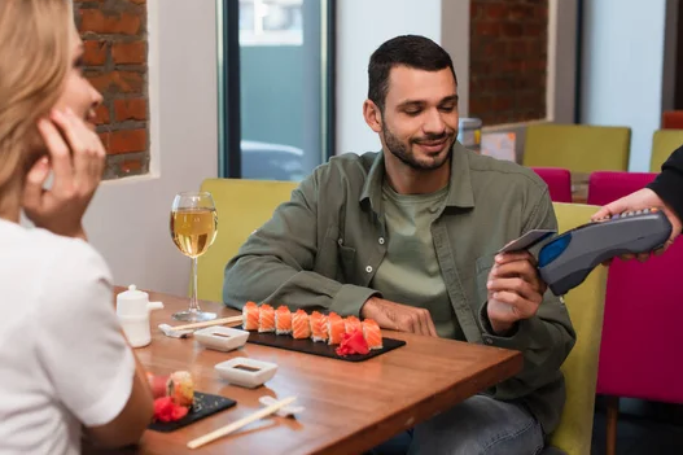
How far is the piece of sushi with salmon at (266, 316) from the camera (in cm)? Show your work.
Edge pixels: (266, 304), (266, 332)
True size ≈ 4.8 cm
Size in pixels = 332 − 304 = 28 px
Focal length ≈ 1020 px
Depth = focal length × true size ÷ size in pixels = 1020 × 4.8 ÷ 28 = 174.9 cm
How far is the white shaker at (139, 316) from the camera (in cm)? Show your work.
Edge pixels: (134, 284), (134, 347)
True size ≈ 10.4 cm
Size in pixels = 347 − 284 = 63 px
Depth = focal length × true size ÷ size in pixels = 1020 × 10.4 ÷ 63 = 168.4 cm
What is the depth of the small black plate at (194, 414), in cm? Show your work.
Edge pixels: (149, 428), (226, 397)
True size ≈ 10.8 cm
Size in pixels = √((226 − 149)² + (428 − 397)²) = 83 px
Depth = focal length × true size ÷ size in pixels = 1020 × 10.8 ÷ 83 = 132.7 cm
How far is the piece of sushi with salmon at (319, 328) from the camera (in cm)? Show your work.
Edge pixels: (317, 311), (318, 341)
True size ≈ 5.0 cm
Size in pixels = √((318 − 317)² + (341 − 311)²) = 30 px
Depth = focal length × true size ÷ size in pixels = 1020 × 5.0 ÷ 30 = 170.0 cm
